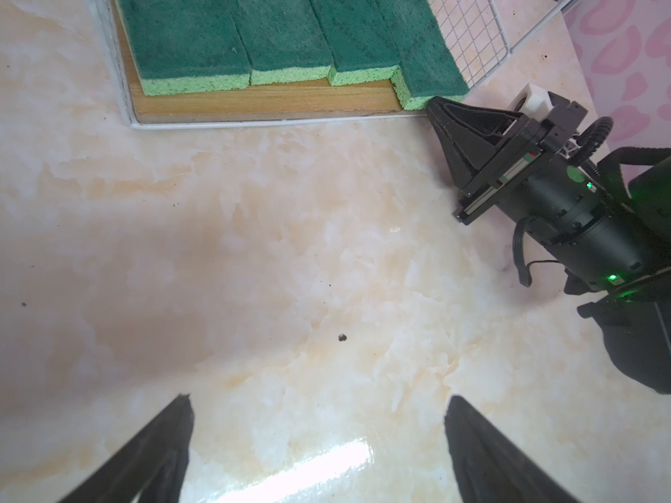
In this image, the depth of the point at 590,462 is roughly 30.5 cm.
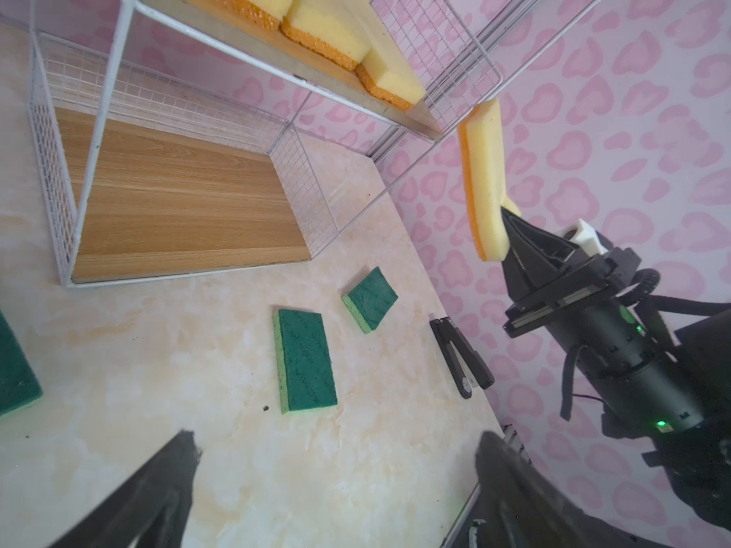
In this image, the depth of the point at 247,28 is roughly 15.3 cm.
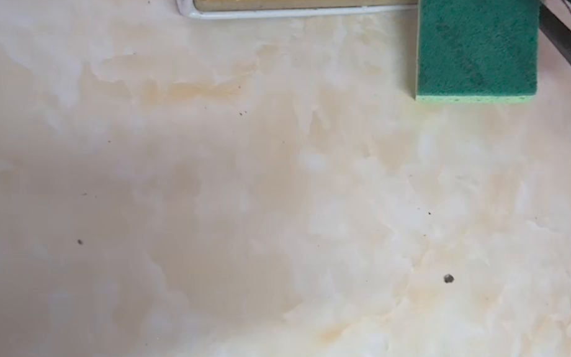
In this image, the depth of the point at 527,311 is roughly 24.7 cm.
